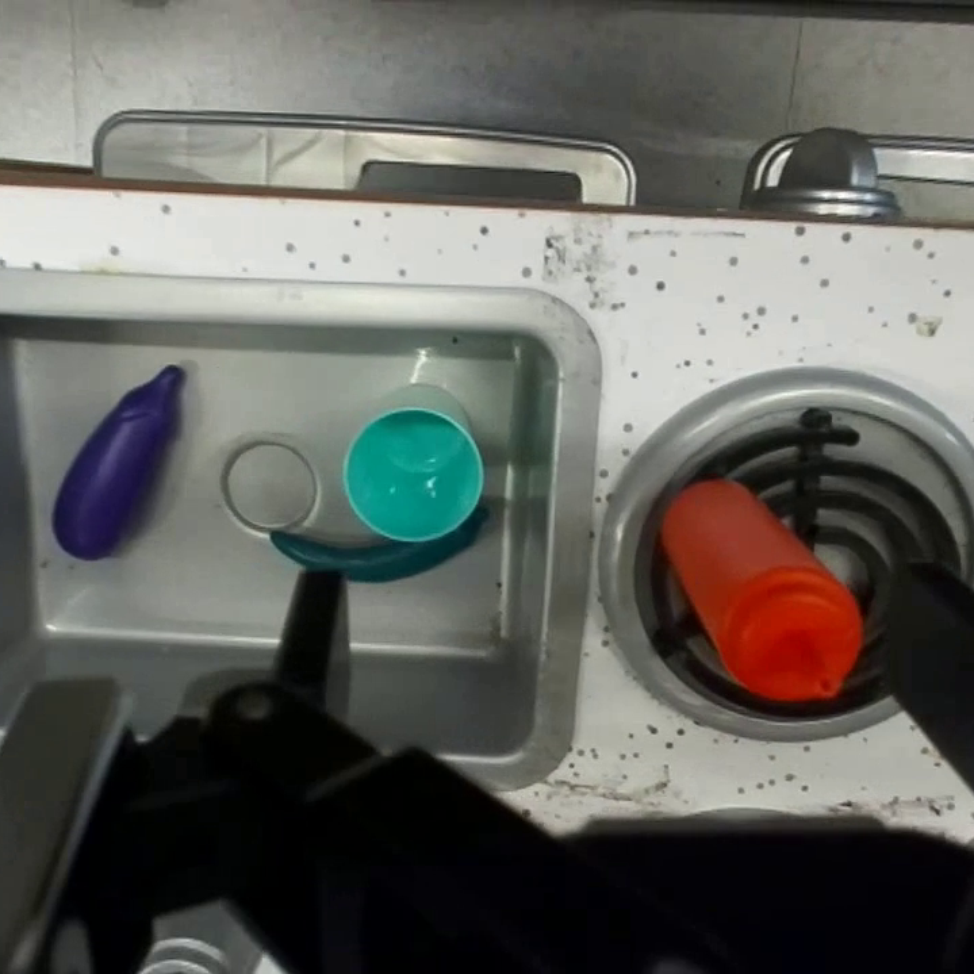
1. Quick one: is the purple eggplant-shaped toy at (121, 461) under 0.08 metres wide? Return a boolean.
True
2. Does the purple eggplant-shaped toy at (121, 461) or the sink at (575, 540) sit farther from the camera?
The purple eggplant-shaped toy
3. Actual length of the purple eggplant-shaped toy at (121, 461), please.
8.4 centimetres
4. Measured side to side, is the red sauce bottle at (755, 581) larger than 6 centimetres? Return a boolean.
False
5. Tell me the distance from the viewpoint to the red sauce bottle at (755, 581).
25.5 centimetres
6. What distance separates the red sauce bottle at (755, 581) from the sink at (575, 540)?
9.8 centimetres
